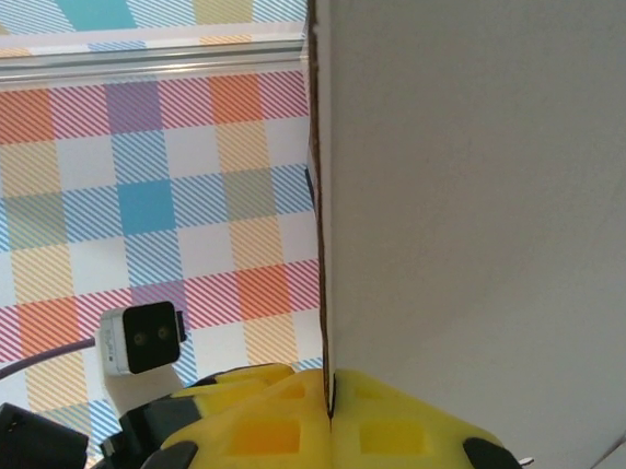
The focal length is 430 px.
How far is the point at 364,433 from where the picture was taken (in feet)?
0.227

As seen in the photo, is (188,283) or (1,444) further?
(188,283)

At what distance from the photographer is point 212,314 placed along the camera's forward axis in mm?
744

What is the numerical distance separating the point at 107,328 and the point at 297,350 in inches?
20.66

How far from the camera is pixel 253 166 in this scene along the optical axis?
77.2 centimetres

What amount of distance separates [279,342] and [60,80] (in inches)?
22.90

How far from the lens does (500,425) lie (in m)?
0.155

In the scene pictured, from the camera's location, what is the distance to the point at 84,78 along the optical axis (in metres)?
0.733

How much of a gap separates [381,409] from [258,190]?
71.5 centimetres

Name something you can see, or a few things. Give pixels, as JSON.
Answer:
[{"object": "thin card", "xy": [502, 187]}]

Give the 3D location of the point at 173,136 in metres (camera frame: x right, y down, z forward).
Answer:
(-0.243, -0.172, 0.753)

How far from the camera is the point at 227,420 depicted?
0.231 feet

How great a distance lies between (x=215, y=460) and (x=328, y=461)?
1.6cm

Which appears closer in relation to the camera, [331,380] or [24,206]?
[331,380]

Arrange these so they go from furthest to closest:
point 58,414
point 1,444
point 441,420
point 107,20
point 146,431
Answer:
point 58,414, point 107,20, point 1,444, point 146,431, point 441,420

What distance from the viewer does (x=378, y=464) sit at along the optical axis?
0.059 metres

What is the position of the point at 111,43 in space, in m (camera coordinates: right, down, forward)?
(-0.324, -0.307, 0.690)

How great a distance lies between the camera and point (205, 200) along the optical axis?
75.5 cm
